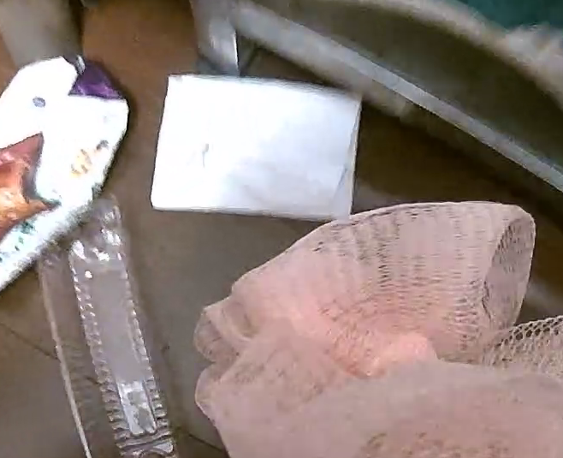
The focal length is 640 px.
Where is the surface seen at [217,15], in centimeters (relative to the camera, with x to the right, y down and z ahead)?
(-3.9, -11.8, 34.2)

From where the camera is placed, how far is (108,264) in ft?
1.29

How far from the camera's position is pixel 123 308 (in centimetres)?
38.8

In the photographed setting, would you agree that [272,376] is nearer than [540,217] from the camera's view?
Yes

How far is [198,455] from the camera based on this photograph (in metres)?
0.37

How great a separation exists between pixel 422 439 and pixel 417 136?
34.0cm

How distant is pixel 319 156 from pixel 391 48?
4.16 inches

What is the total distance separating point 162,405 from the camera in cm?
37.7

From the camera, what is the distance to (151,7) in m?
0.42

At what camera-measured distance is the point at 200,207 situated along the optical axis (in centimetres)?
39.6

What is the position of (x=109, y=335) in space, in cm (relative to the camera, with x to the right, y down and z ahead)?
(-10.9, 6.2, 38.5)

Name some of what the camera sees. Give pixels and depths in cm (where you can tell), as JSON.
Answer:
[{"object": "crumpled pink mesh net", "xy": [424, 398]}, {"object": "clear plastic strip", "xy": [112, 355]}, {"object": "white paper", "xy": [257, 154], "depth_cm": 39.7}]

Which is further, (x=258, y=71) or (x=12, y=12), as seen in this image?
(x=258, y=71)

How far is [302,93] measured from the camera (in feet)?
1.30

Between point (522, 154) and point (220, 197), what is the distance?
7.22 inches

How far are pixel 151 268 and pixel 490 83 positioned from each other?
22.6 cm

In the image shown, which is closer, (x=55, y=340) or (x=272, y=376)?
(x=272, y=376)

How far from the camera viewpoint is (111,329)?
0.39 meters
